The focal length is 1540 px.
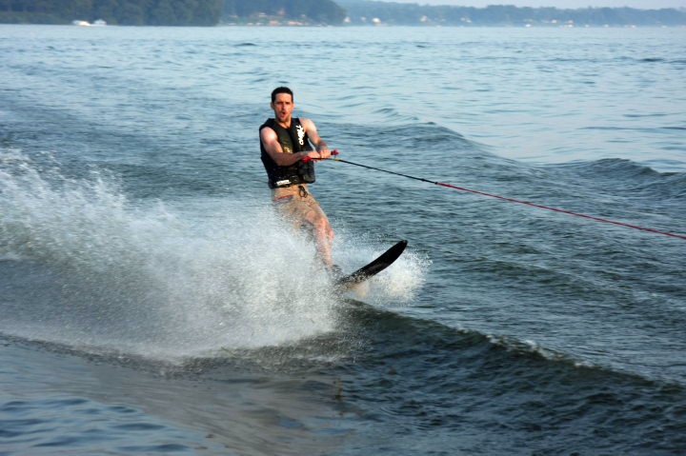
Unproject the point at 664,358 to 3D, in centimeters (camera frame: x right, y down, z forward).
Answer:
(225, 91, 1077)

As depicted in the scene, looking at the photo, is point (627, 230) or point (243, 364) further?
point (627, 230)

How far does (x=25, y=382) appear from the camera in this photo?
28.2 feet

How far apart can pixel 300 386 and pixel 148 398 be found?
144 cm

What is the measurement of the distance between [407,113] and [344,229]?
19674mm

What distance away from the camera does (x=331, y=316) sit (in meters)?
12.7

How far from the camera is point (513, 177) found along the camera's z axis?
24.2 metres

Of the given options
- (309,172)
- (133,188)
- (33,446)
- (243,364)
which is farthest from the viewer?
(133,188)

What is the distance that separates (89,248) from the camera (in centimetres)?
1596

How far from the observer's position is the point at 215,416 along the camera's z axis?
8469 mm

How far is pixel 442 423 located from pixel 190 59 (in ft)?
237

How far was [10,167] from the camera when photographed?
24.2 m

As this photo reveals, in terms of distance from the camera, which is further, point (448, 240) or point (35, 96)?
point (35, 96)

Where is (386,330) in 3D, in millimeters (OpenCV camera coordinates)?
(344, 817, 12195)

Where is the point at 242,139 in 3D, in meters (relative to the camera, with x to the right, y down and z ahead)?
(-2.05, -1.81, 31.41)

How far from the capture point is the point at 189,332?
11562mm

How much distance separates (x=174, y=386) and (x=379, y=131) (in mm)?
23912

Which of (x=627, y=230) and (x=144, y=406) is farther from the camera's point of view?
(x=627, y=230)

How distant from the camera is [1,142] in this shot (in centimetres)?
2914

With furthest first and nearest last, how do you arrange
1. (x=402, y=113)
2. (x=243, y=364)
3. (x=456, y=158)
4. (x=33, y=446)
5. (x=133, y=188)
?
1. (x=402, y=113)
2. (x=456, y=158)
3. (x=133, y=188)
4. (x=243, y=364)
5. (x=33, y=446)

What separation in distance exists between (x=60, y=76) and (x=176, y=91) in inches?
401

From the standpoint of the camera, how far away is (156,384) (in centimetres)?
939

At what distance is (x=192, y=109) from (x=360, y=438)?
31.9 metres
